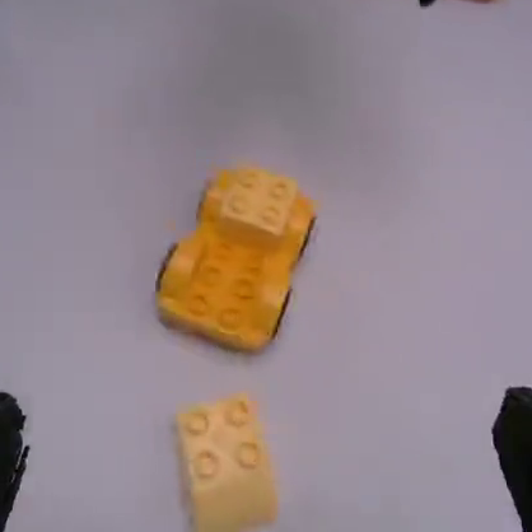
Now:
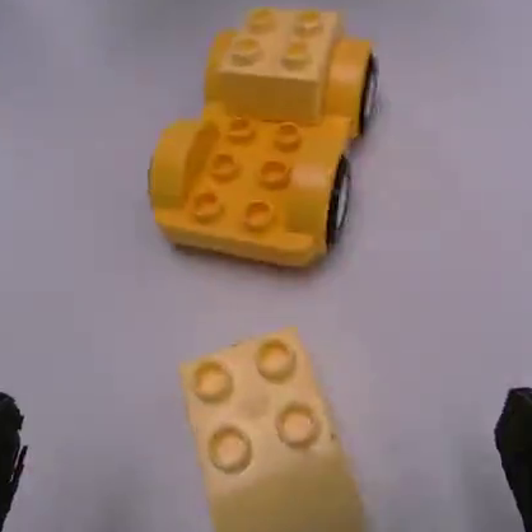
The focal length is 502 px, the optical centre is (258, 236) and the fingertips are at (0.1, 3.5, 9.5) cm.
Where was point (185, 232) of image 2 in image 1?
[183, 319]
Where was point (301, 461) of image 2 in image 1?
[248, 476]
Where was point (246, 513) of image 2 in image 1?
[212, 504]
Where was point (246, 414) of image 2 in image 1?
[217, 445]
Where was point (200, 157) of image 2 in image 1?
[198, 268]
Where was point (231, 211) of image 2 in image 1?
[215, 310]
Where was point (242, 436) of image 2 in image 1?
[214, 458]
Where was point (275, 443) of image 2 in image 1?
[234, 464]
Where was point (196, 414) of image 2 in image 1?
[187, 442]
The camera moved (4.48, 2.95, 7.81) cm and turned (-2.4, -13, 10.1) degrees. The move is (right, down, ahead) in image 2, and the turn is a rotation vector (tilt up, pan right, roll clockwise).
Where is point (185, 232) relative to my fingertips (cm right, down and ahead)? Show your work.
Match in image 1: (183, 319)
Lens distortion: small
Without the rotation = (183, 319) rotated by (2.4, 13, -10.1) degrees = (311, 299)
Shift in x = 311 - 185 = 126 px
Pixels from centre = 311 - 258 = 53 px
Depth = (focal length · move right - pixels from centre · move ahead) / shift = (502 · 4.48 - 53 · 7.81) / 126 = (2248.96 - 413.93) / 126 = 1835.03 / 126 = 14.6 cm
Right of the camera = (x - centre x) · depth / focal length = (185 - 258) · 14.6 / 502 = -2.1 cm
Down from the camera = (y - centre y) · depth / focal length = (232 - 236) · 14.6 / 502 = -0.1 cm
Offset = (right, down, depth) - fingertips = (-2.1, -0.1, 14.6) - (0.1, 3.5, 9.5) = (-2.2, -3.6, 5.1) cm
Between the fingers? no
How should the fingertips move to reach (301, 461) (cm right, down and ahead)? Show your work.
Match in image 1: (248, 476)
Lens distortion: small
Without the rotation = (248, 476) rotated by (2.4, 13, -10.1) degrees = (403, 446)
Shift in x = 403 - 301 = 102 px
Pixels from centre = 403 - 258 = 145 px
Depth = (focal length · move right - pixels from centre · move ahead) / shift = (502 · 4.48 - 145 · 7.81) / 102 = (2248.96 - 1132.45) / 102 = 1116.51 / 102 = 10.9 cm
Right of the camera = (x - centre x) · depth / focal length = (301 - 258) · 10.9 / 502 = 0.9 cm
Down from the camera = (y - centre y) · depth / focal length = (461 - 236) · 10.9 / 502 = 4.9 cm
Offset = (right, down, depth) - fingertips = (0.9, 4.9, 10.9) - (0.1, 3.5, 9.5) = (0.8, 1.4, 1.4) cm
Between the fingers? no
